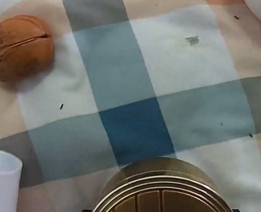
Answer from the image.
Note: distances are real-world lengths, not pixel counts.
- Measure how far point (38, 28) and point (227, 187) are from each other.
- around 12.9 centimetres
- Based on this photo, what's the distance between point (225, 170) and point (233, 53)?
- around 6.3 centimetres
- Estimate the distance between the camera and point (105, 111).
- around 12.2 centimetres
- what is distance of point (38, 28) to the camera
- around 11.5 centimetres
